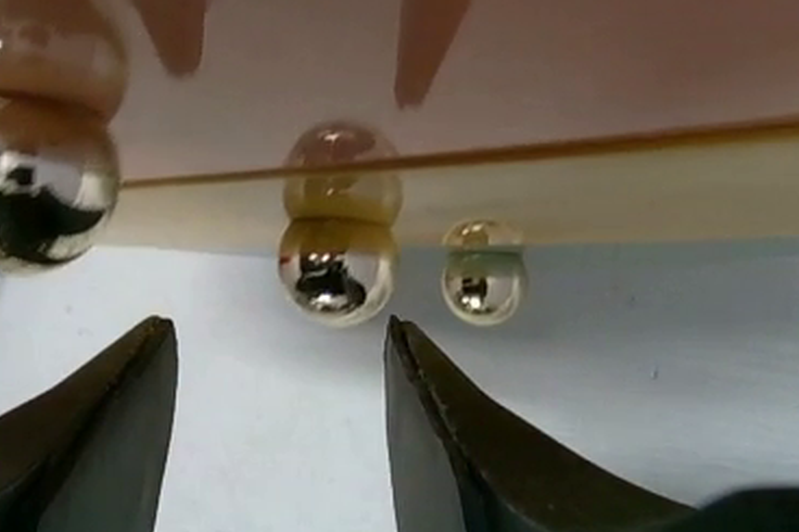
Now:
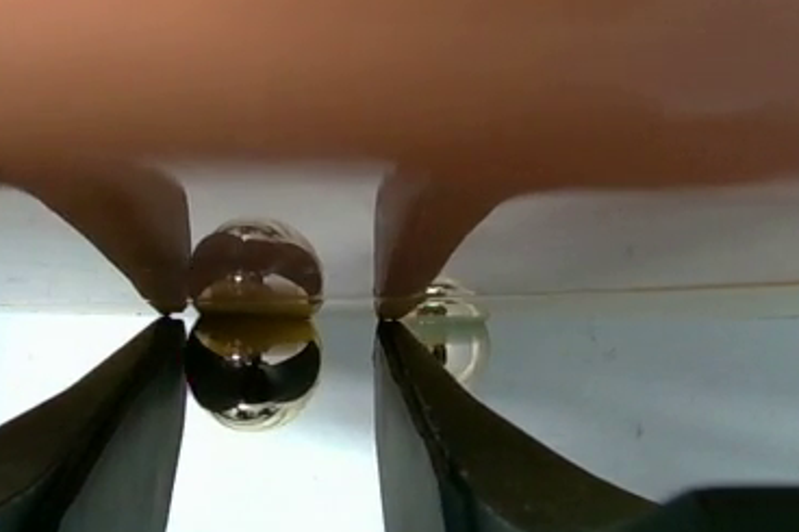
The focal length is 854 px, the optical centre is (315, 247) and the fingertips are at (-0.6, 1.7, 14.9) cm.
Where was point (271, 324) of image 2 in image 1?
[355, 227]
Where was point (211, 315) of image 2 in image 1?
[301, 219]
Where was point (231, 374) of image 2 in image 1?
[316, 271]
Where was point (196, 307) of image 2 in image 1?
[288, 209]
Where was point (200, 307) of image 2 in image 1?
[292, 209]
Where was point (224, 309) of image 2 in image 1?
[314, 212]
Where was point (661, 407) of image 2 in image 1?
[677, 353]
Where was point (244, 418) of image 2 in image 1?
[326, 310]
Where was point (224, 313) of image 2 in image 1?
[313, 217]
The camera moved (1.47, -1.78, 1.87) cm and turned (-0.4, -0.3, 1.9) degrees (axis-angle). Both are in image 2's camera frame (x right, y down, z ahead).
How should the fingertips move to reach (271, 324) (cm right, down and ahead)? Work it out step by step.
Match in image 1: (355, 227)
Lens distortion: small
With the camera's turn undone = (355, 227) rotated by (0.4, 0.3, -1.9) degrees = (359, 220)
Parallax in y = 220 − 324 = -104 px
Pixels from centre = 220 − 247 = -27 px
Depth = (focal length × move down − pixels from centre × move ahead) / parallax = (854 × (-1.78) − (-27) × 1.87) / (-104) = (-1520.12 − (-50.49)) / (-104) = -1469.63 / (-104) = 14.1 cm
Right of the camera = (x − centre x) × depth / focal length = (271 − 315) × 14.1 / 854 = -0.7 cm
Down from the camera = (y − centre y) × depth / focal length = (324 − 247) × 14.1 / 854 = 1.3 cm
Offset = (right, down, depth) − fingertips = (-0.7, 1.3, 14.1) − (-0.6, 1.7, 14.9) = (-0.1, -0.4, -0.8) cm
Between the fingers? yes
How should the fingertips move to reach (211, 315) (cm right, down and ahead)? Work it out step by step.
Match in image 1: (301, 219)
Lens distortion: small
With the camera's turn undone = (301, 219) rotated by (0.4, 0.3, -1.9) degrees = (304, 213)
Parallax in y = 213 − 315 = -102 px
Pixels from centre = 213 − 247 = -34 px
Depth = (focal length × move down − pixels from centre × move ahead) / parallax = (854 × (-1.78) − (-34) × 1.87) / (-102) = (-1520.12 − (-63.58)) / (-102) = -1456.54 / (-102) = 14.3 cm
Right of the camera = (x − centre x) × depth / focal length = (211 − 315) × 14.3 / 854 = -1.7 cm
Down from the camera = (y − centre y) × depth / focal length = (315 − 247) × 14.3 / 854 = 1.1 cm
Offset = (right, down, depth) − fingertips = (-1.7, 1.1, 14.3) − (-0.6, 1.7, 14.9) = (-1.1, -0.6, -0.6) cm
Between the fingers? yes
